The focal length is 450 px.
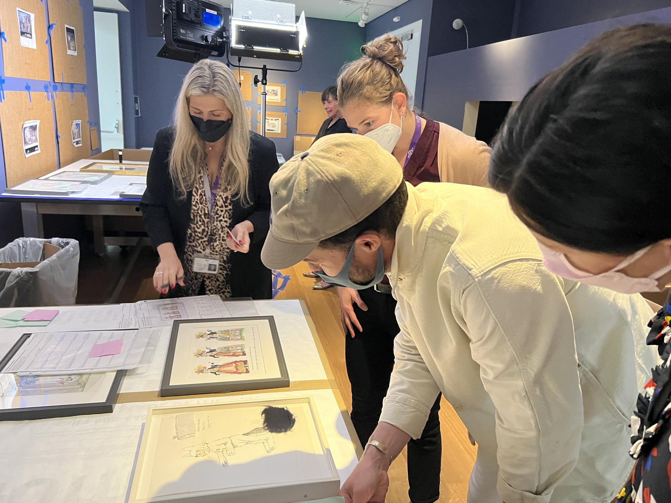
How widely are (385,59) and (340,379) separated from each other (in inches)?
62.3

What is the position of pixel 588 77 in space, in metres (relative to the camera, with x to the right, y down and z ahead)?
(0.23, -0.16, 0.41)

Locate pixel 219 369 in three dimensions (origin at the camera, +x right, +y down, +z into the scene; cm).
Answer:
(-30, 30, 115)

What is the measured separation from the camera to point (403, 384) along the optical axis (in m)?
1.04

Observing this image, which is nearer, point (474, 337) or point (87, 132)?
point (474, 337)

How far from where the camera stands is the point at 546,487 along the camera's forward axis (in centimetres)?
75

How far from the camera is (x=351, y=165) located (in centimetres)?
78

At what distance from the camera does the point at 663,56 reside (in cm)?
37

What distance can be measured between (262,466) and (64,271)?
5.29ft

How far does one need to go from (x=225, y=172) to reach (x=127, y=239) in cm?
250

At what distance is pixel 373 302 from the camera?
147 centimetres

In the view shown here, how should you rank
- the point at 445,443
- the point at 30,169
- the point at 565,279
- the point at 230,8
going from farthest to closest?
the point at 230,8
the point at 30,169
the point at 445,443
the point at 565,279

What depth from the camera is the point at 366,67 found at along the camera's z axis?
1564 mm

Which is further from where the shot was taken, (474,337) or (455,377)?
(455,377)

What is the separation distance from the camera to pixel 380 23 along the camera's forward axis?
6.04 m

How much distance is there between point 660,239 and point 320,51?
6.90 meters

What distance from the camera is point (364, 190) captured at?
30.9 inches

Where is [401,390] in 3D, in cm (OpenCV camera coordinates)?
(15, 32, 103)

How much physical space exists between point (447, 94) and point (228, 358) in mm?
3528

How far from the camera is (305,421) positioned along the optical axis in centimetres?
98

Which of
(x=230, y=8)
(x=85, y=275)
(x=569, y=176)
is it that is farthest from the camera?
(x=230, y=8)

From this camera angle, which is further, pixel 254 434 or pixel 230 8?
pixel 230 8

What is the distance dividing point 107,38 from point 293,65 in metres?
2.45
